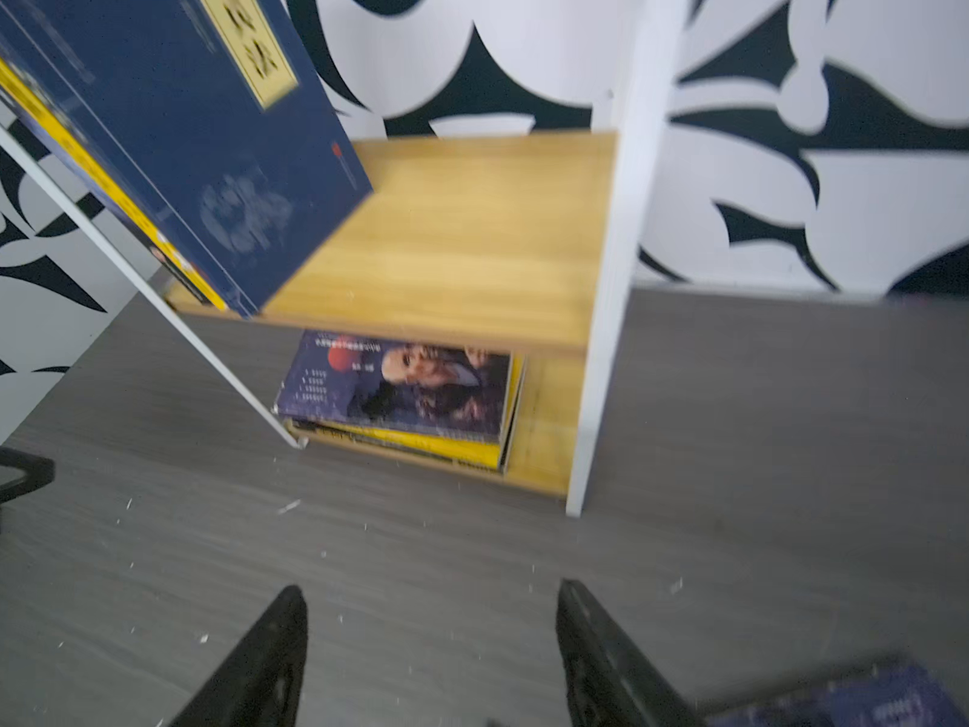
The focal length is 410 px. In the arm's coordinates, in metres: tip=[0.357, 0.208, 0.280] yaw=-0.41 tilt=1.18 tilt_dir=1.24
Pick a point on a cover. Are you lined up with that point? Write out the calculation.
Cover: at (367, 382)
Where the gripper would land, going straight down: (511, 697)
Gap right in the image ≈ -0.101 m
Gap up in the image ≈ 0.206 m
Image right, in the arm's axes = (cos(yaw), sin(yaw)) = (cos(-0.41), sin(-0.41)) = (0.917, -0.399)
Image up, in the arm's axes = (-sin(yaw), cos(yaw)) = (0.399, 0.917)
Move = gap right * image right + gap up * image up = -0.101 * (0.917, -0.399) + 0.206 * (0.399, 0.917) = (-0.010, 0.229) m
Target = tip + move = (0.357, 0.208) + (-0.010, 0.229) = (0.347, 0.437) m
Distance to move = sqrt((-0.010)^2 + 0.229^2) = 0.229 m
Lined up (within 0.02 m)? 0.229 >= 0.02, so no
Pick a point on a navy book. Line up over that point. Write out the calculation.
Navy book: at (173, 97)
Where the gripper would land, going straight down: (511, 697)
Gap right in the image ≈ -0.125 m
Gap up in the image ≈ 0.202 m
Image right, in the arm's axes = (cos(yaw), sin(yaw)) = (cos(-0.41), sin(-0.41)) = (0.917, -0.399)
Image up, in the arm's axes = (-sin(yaw), cos(yaw)) = (0.399, 0.917)
Move = gap right * image right + gap up * image up = -0.125 * (0.917, -0.399) + 0.202 * (0.399, 0.917) = (-0.034, 0.235) m
Target = tip + move = (0.357, 0.208) + (-0.034, 0.235) = (0.323, 0.443) m
Distance to move = sqrt((-0.034)^2 + 0.235^2) = 0.237 m
Lined up before moving (within 0.02 m)? 0.237 >= 0.02, so no
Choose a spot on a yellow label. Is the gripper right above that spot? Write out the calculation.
Yellow label: at (258, 43)
Where the gripper would land, going straight down: (511, 697)
Gap right in the image ≈ -0.094 m
Gap up in the image ≈ 0.255 m
Image right, in the arm's axes = (cos(yaw), sin(yaw)) = (cos(-0.41), sin(-0.41)) = (0.917, -0.399)
Image up, in the arm's axes = (-sin(yaw), cos(yaw)) = (0.399, 0.917)
Move = gap right * image right + gap up * image up = -0.094 * (0.917, -0.399) + 0.255 * (0.399, 0.917) = (0.016, 0.271) m
Target = tip + move = (0.357, 0.208) + (0.016, 0.271) = (0.373, 0.479) m
Distance to move = sqrt(0.016^2 + 0.271^2) = 0.271 m
Lined up (within 0.02 m)? 0.271 >= 0.02, so no
